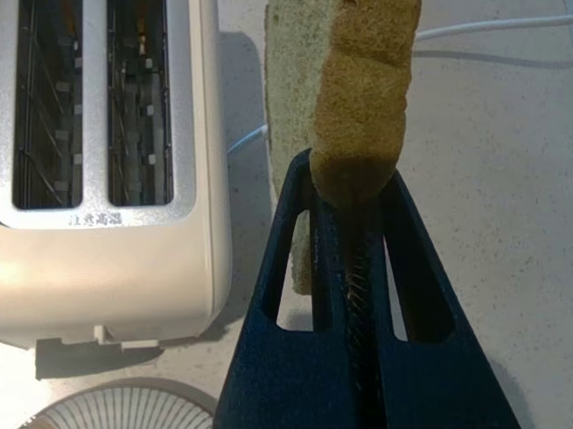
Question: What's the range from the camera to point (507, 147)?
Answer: Somewhere near 0.518 m.

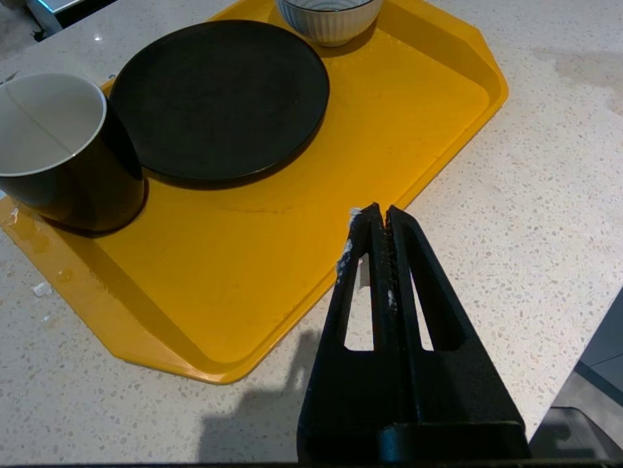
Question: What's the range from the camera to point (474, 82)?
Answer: Somewhere near 0.421 m.

